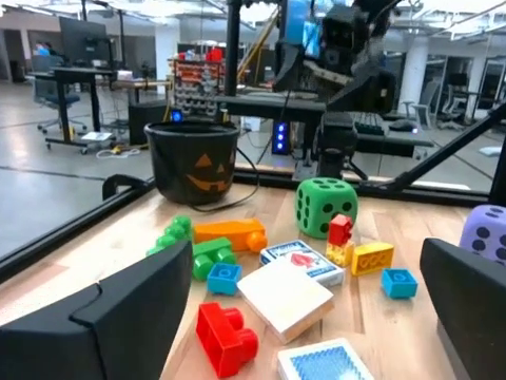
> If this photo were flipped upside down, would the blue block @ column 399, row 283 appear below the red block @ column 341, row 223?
no
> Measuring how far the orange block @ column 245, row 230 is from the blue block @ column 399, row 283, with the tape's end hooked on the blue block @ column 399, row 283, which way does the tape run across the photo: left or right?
left
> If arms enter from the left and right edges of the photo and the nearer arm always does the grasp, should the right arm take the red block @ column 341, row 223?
yes
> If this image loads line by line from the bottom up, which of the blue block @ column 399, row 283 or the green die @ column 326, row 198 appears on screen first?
the blue block
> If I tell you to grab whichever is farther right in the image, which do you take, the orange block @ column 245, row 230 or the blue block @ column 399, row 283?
the blue block
